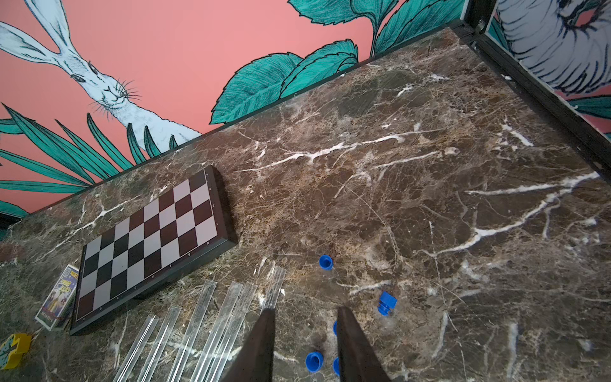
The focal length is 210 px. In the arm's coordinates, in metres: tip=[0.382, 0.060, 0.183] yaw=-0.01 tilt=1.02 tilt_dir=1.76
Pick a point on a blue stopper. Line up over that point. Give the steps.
Blue stopper: pixel (315, 358)
Spot straight below the gripper: (352, 325)
Gap right in the picture ~ -0.041 m
Gap up in the picture ~ -0.029 m
Picture right, in the arm's axes = (cos(yaw), sin(yaw)) = (cos(-0.01), sin(-0.01)) = (1.000, -0.010)
Picture up, in the arm's axes = (-sin(yaw), cos(yaw)) = (0.010, 1.000)
Move = gap right * picture right + gap up * picture up = -0.041 * (1.000, -0.010) + (-0.029) * (0.010, 1.000) = (-0.041, -0.029) m
New position = tip + move = (0.382, 0.060) + (-0.041, -0.029) = (0.341, 0.031) m
Distance to move = sqrt((-0.041)**2 + (-0.029)**2) = 0.050 m
Lined up before the move (within 0.02 m)? 0.050 >= 0.02, so no
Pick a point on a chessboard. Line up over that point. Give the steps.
Chessboard: pixel (177, 234)
Spot straight below the gripper: (352, 325)
Gap right in the picture ~ -0.251 m
Gap up in the picture ~ 0.114 m
Picture right, in the arm's axes = (cos(yaw), sin(yaw)) = (cos(-0.01), sin(-0.01)) = (1.000, -0.010)
Picture up, in the arm's axes = (-sin(yaw), cos(yaw)) = (0.010, 1.000)
Move = gap right * picture right + gap up * picture up = -0.251 * (1.000, -0.010) + 0.114 * (0.010, 1.000) = (-0.250, 0.117) m
New position = tip + move = (0.382, 0.060) + (-0.250, 0.117) = (0.132, 0.177) m
Distance to move = sqrt((-0.250)**2 + 0.117**2) = 0.276 m
Lined up before the move (within 0.02 m)? 0.276 >= 0.02, so no
